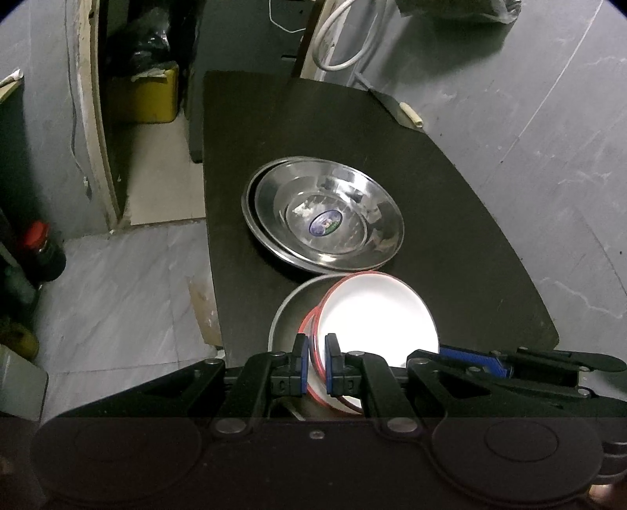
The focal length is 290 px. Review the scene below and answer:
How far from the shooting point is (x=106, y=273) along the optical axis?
3.083ft

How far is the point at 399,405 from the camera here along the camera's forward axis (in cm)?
6.7

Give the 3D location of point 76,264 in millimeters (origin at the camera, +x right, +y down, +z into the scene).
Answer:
(-993, -21, 905)

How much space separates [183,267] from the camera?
1.066 meters

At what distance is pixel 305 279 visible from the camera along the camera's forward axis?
0.906 ft

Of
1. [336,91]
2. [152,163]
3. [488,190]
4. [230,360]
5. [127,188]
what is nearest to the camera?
[230,360]

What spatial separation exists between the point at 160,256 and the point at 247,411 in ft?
3.839

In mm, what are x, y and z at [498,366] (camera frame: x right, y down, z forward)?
(112, 60, 149)

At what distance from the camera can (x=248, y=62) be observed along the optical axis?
99.5 cm

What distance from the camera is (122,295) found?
3.019 ft

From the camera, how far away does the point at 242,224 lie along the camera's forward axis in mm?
291

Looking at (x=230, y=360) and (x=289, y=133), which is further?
(x=289, y=133)

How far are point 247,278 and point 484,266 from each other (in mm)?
333

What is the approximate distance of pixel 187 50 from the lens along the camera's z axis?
3.987 ft

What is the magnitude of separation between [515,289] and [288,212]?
35.8 centimetres

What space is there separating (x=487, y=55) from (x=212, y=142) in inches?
21.60

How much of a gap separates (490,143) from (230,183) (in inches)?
18.80

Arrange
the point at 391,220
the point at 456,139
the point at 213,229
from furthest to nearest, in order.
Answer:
the point at 456,139 → the point at 391,220 → the point at 213,229

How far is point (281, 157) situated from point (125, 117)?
1647 mm

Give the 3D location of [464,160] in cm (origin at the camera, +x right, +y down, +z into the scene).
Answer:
(30.6, -22.6, 52.0)

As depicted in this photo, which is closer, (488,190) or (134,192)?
(488,190)

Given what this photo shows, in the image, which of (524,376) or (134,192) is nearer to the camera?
(524,376)

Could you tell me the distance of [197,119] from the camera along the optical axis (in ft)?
3.895
